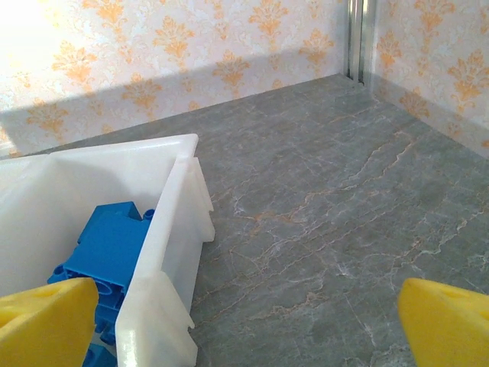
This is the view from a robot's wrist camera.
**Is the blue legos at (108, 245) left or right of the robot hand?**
The blue legos at (108, 245) is positioned to the gripper's left.

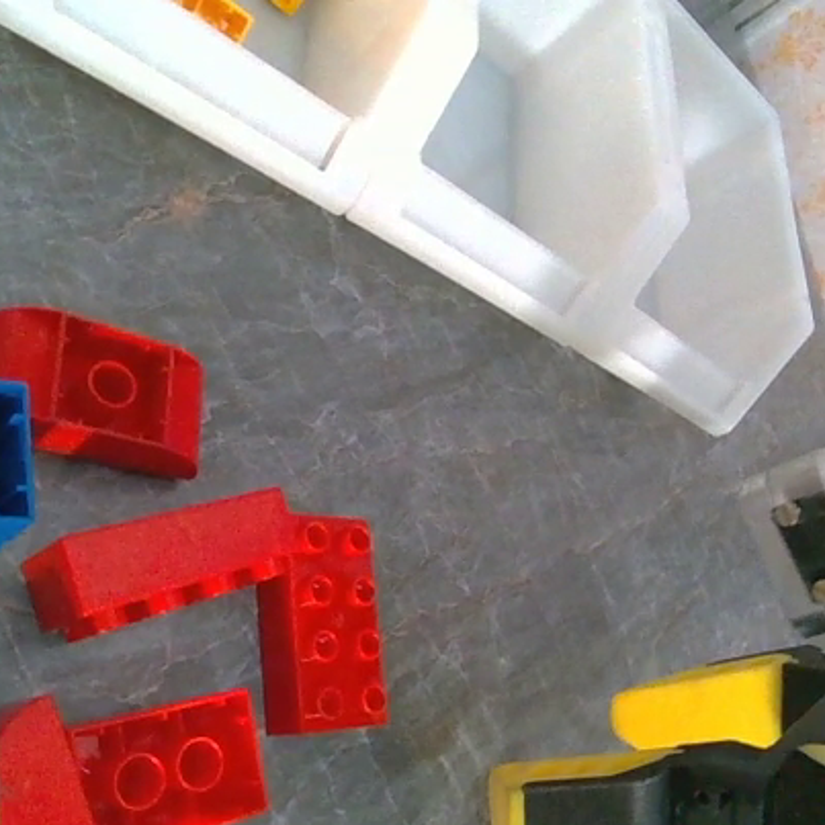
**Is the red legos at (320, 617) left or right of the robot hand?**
The red legos at (320, 617) is positioned to the gripper's left.

